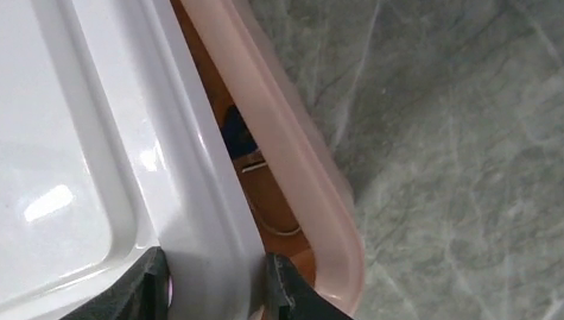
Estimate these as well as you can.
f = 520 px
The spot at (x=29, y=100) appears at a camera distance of 15.6 cm.
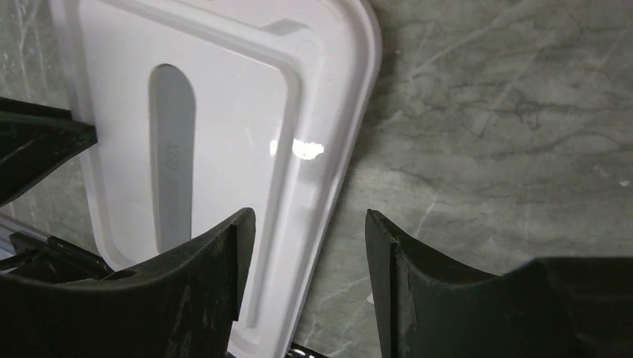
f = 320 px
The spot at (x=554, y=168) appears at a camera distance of 13.8 cm.
